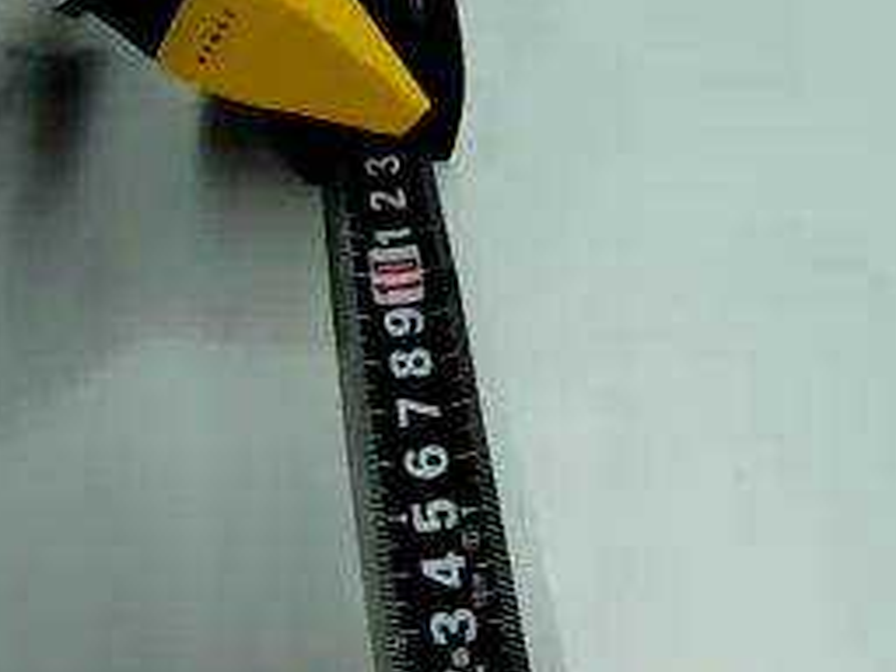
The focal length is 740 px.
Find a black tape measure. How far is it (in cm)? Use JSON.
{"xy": [432, 540], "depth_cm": 12.1}
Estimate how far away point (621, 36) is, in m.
0.191
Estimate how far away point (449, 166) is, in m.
0.173
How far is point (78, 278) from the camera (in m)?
0.164
